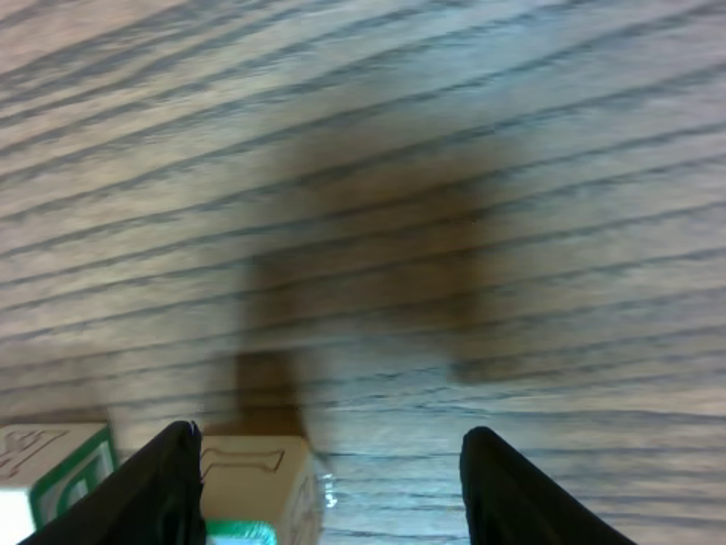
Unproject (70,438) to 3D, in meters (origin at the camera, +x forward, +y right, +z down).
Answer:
(0.118, -0.072, 0.041)

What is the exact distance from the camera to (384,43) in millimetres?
100

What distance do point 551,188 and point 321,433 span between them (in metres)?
0.077

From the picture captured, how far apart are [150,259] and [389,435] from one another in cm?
7.1

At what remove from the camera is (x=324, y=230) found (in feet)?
0.359

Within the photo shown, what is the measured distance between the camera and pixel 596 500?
117mm

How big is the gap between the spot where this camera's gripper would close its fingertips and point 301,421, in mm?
28

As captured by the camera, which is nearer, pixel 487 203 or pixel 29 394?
pixel 487 203

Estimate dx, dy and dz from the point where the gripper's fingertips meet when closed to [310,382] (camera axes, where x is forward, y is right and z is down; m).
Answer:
(0.023, -0.009, -0.008)

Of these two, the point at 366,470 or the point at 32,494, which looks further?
the point at 366,470

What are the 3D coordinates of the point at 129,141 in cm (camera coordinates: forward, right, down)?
(11.0, -5.3, -3.0)

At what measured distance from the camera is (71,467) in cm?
11.1

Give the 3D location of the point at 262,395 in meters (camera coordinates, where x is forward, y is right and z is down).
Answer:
(0.120, -0.025, 0.030)

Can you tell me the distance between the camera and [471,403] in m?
0.115

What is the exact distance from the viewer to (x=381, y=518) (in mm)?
124

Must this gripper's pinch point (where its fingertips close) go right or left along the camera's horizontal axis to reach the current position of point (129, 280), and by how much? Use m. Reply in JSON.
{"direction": "left", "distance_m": 0.053}

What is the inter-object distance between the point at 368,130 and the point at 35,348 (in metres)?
0.101

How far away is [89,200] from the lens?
11.3 centimetres

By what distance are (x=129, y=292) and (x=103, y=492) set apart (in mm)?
62

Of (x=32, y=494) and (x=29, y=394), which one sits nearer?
(x=32, y=494)

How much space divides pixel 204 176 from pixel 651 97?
0.308ft

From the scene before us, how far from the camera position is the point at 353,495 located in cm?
12.3

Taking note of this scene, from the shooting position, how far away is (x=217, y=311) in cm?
11.6

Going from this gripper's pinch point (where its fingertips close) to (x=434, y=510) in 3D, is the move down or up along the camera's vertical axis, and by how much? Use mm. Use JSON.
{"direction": "down", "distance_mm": 24}
